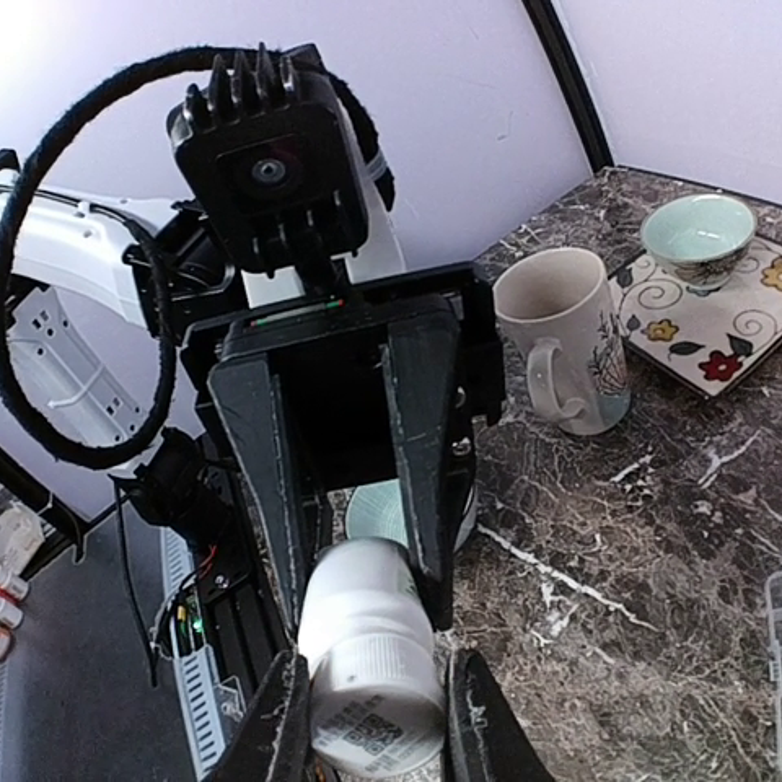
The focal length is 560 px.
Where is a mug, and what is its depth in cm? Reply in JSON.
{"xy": [577, 326], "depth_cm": 37.0}
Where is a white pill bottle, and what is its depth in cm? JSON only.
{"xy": [367, 636], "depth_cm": 9.1}
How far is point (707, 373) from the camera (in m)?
0.413
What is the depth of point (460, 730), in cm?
7.1
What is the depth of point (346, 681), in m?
0.081
